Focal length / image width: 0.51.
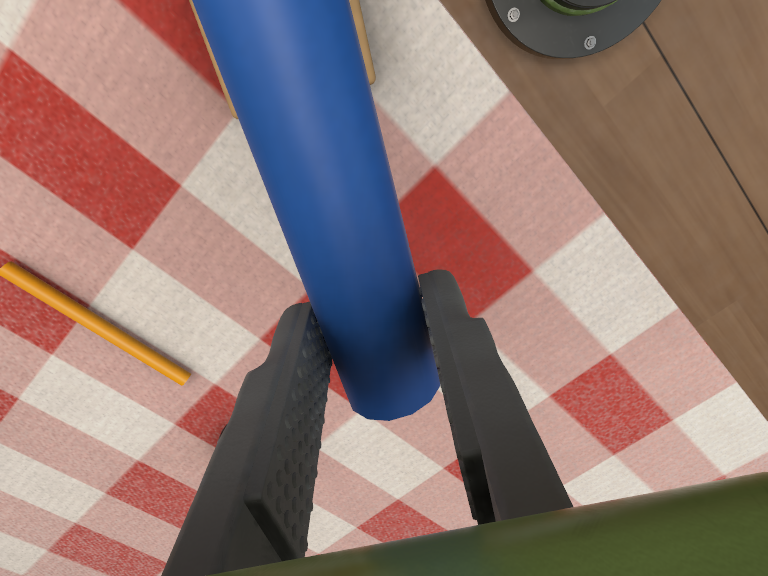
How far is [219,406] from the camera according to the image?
0.42 m

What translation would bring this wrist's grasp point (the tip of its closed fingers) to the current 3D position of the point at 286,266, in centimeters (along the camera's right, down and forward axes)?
(-8.0, -2.2, 20.3)

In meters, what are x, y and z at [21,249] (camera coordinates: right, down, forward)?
(-0.298, -0.032, 0.335)

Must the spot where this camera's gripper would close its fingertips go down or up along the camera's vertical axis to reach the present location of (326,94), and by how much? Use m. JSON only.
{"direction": "up", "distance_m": 0.045}

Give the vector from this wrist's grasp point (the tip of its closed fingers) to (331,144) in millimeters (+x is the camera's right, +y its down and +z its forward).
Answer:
(-8, -36, -54)

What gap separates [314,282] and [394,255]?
0.90 inches

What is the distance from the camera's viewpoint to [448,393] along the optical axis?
0.260 feet

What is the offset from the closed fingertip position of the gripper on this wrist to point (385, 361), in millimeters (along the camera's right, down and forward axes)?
(4, 18, -27)

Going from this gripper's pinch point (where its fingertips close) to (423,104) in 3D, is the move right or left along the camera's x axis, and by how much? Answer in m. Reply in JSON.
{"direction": "right", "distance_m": 0.032}

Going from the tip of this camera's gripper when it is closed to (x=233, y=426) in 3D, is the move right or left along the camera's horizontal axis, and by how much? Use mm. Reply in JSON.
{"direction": "left", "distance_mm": 28}

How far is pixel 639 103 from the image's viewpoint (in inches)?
39.54

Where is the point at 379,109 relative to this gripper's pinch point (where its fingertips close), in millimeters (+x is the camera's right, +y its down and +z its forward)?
(1, -133, 149)

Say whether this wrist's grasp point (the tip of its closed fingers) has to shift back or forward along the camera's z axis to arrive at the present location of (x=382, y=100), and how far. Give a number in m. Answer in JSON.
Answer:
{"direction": "forward", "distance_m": 0.146}

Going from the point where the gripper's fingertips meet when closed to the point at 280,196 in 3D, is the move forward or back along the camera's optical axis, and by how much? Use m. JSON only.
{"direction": "back", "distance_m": 0.046}

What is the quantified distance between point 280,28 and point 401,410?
105 millimetres

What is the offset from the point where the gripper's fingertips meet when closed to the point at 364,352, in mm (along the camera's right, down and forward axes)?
(-2, 15, -29)

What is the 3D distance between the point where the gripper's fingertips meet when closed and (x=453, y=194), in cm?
20.4

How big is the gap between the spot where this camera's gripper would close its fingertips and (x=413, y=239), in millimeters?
202

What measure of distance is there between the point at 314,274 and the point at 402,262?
0.96 inches

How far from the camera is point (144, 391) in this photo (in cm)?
40.5
